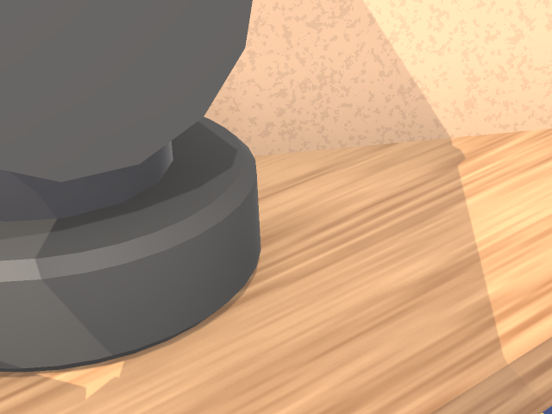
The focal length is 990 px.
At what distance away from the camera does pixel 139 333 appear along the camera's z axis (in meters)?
0.270

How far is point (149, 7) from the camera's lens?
0.248 m

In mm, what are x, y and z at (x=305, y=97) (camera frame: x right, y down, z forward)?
(12, -43, 391)

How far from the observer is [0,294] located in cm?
25.5

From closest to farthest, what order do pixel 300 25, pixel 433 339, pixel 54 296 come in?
pixel 54 296, pixel 433 339, pixel 300 25

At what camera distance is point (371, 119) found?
39.9 centimetres

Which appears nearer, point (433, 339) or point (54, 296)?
point (54, 296)

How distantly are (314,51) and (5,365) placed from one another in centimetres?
17.9

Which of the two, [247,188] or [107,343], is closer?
[107,343]

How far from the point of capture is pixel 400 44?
0.387 meters

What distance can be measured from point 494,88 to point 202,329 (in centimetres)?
17.9

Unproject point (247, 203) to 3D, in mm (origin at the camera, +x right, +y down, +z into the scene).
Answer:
(-9, -1, 295)

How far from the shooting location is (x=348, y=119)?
39.8cm

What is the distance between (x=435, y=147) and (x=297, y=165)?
57 millimetres

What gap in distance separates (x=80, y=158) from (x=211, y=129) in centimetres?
8.3

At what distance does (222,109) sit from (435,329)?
14.6 centimetres

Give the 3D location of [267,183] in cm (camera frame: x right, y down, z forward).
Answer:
(-0.3, -0.9, 37.5)

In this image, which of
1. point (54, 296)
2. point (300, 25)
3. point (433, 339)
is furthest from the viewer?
point (300, 25)

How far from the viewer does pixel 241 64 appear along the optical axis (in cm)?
38.1

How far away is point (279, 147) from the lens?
0.399m

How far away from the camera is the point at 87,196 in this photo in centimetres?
27.7
